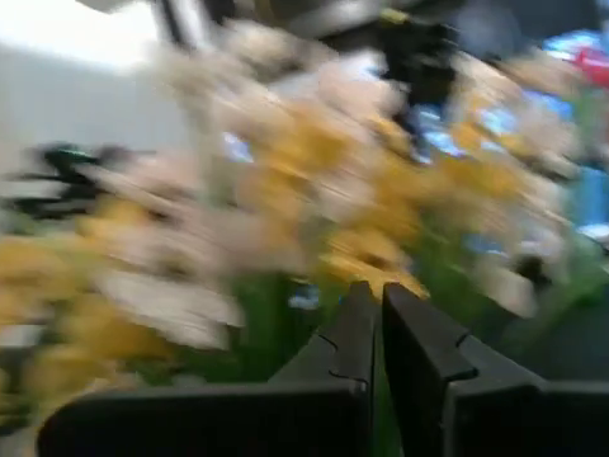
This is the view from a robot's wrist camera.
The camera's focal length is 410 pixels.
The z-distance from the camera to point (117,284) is 5.5 inches.
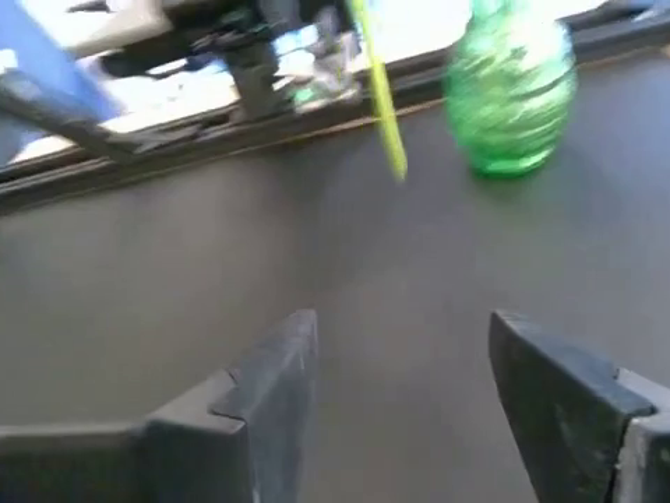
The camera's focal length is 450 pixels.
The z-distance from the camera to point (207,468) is 1.9 inches.
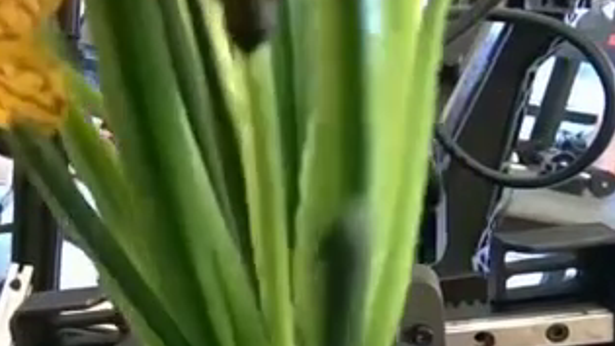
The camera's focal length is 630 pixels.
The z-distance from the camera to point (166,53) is 2.5 inches.
